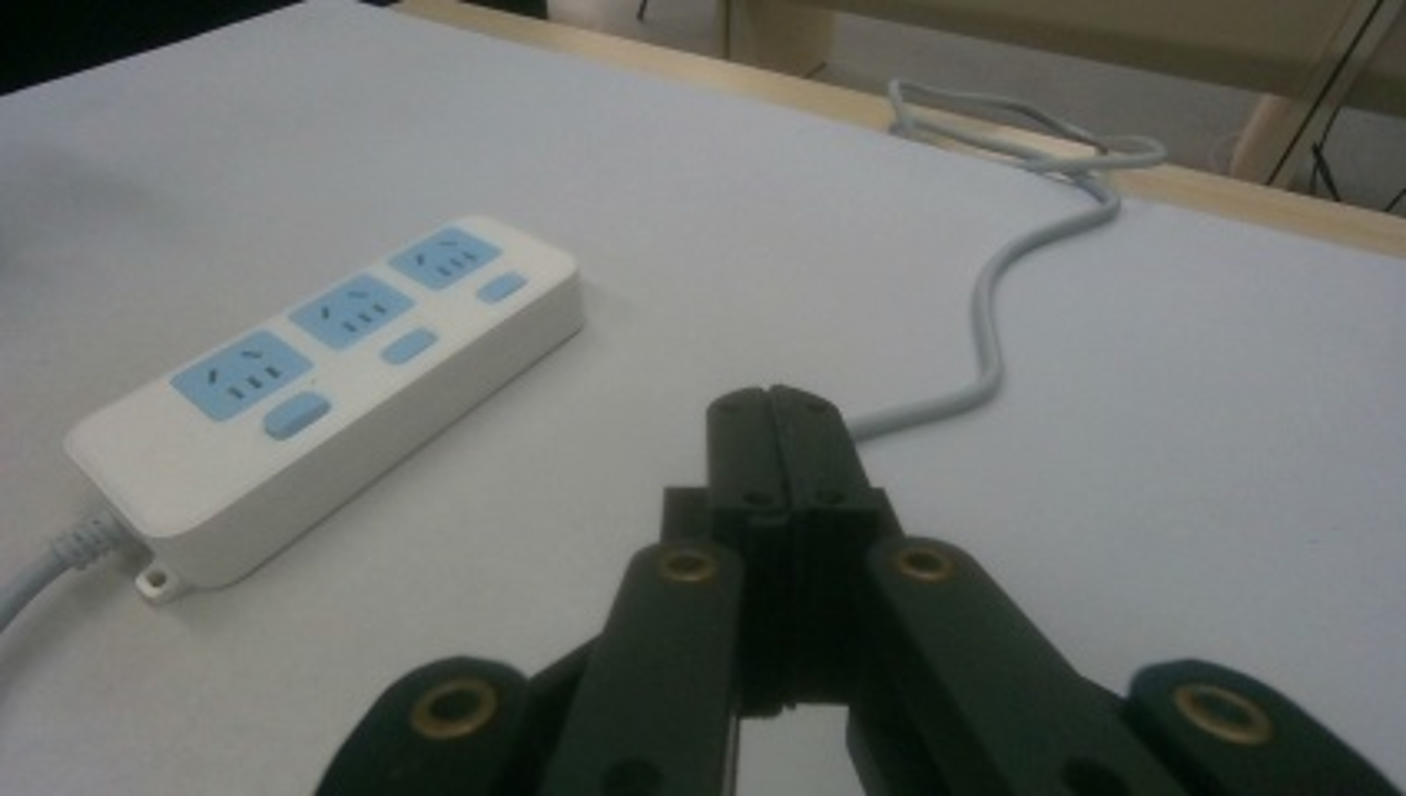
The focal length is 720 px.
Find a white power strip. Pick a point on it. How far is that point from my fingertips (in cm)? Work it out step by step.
Where the fingertips would meet: at (758, 439), depth ≈ 11.2 cm
White power strip: at (247, 442), depth ≈ 21.6 cm
Ahead = object depth − fingertip depth = 21.6 − 11.2 = 10.4 cm
Right of the fingertips ≈ -14.6 cm
Down from the fingertips ≈ 0.7 cm
Straight-line distance = √(ahead² + right² + down²) = √(10.4² + (-14.6)² + 0.7²) = 17.9 cm
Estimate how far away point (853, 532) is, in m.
0.081
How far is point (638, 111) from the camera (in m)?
0.447
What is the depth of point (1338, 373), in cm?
27.9
